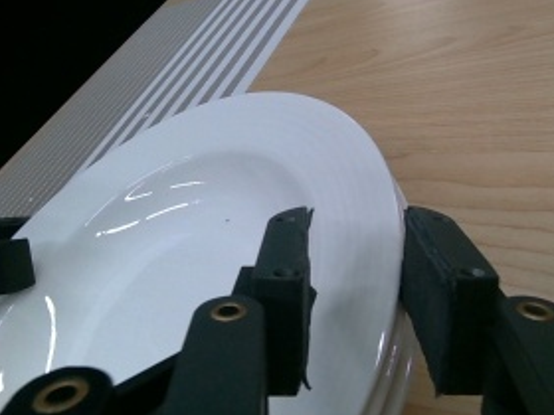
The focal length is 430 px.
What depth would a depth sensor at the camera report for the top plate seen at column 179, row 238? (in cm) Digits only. 20.7
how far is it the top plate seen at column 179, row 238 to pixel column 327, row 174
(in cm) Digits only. 9.5
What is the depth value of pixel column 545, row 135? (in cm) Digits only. 17.0
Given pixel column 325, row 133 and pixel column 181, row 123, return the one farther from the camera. pixel column 181, row 123
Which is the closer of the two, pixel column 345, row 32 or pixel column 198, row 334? pixel column 198, row 334
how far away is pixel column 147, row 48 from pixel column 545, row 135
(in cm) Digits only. 47.2
